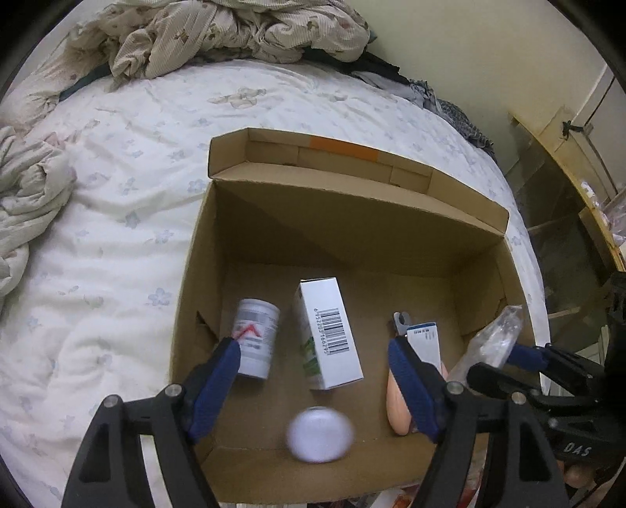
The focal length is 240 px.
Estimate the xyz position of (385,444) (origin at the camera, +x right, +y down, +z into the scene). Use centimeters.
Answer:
(5.8, 14.0, 15.7)

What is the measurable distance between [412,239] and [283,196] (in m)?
0.119

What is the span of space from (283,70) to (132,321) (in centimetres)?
75.2

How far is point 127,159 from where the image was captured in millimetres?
244

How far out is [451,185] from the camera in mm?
285

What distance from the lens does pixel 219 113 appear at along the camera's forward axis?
34.0 centimetres

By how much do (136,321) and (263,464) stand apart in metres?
0.157

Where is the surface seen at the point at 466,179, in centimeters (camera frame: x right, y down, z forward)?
(34.1, -21.6, 43.6)

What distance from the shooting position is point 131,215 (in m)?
0.214

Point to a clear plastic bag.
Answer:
[493, 344]

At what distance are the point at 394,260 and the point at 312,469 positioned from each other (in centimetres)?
19.9

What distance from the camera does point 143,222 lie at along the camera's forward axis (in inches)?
8.46

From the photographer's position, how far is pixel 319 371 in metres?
0.147

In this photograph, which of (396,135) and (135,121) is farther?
(396,135)

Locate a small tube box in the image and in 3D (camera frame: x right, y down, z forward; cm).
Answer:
(424, 344), at (9.2, 5.8, 18.3)

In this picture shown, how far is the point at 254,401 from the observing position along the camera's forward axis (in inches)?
6.80

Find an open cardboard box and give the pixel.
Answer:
[352, 187]

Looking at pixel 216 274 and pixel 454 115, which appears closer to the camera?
pixel 216 274

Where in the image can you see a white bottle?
(256, 340)

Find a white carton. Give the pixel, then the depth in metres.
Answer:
(333,332), 0.159 metres

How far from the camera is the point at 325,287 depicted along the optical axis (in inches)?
6.82

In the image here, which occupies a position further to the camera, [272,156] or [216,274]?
[272,156]
